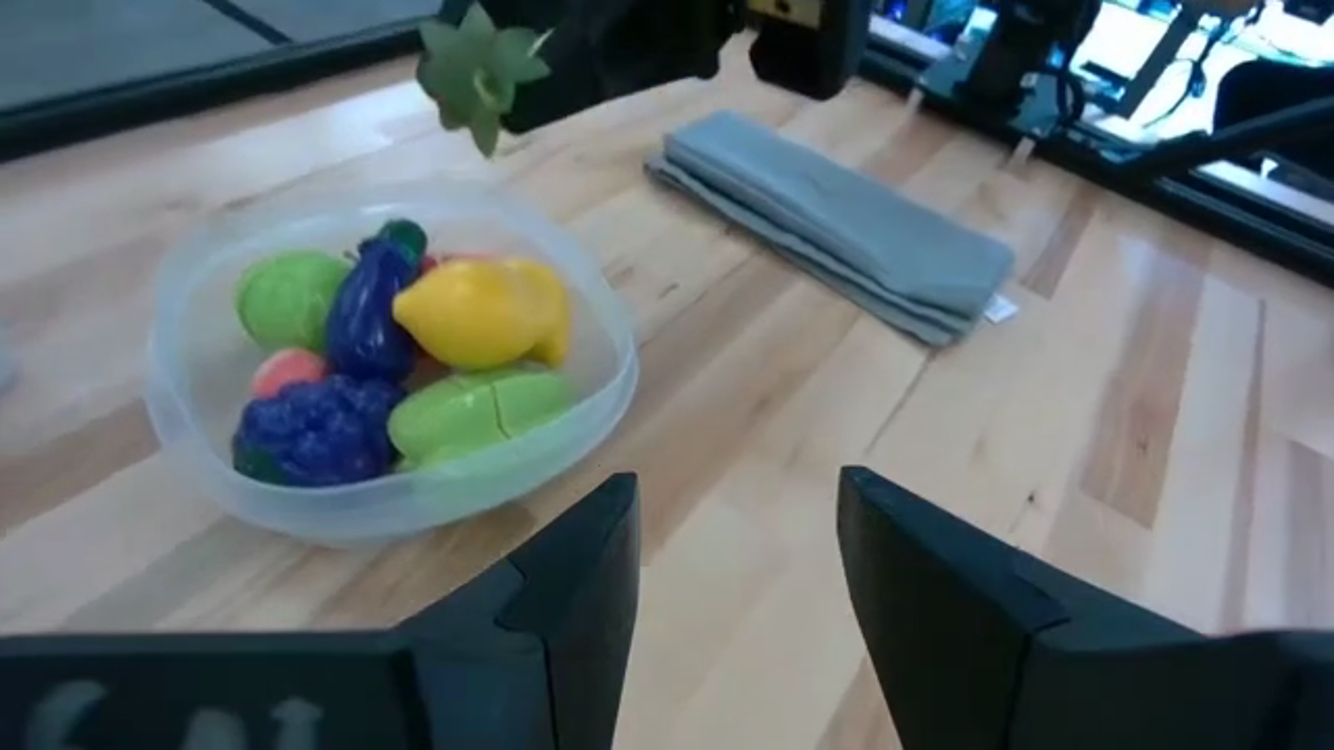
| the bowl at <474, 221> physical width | 7.1 inches |
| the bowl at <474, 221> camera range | 13.2 inches |
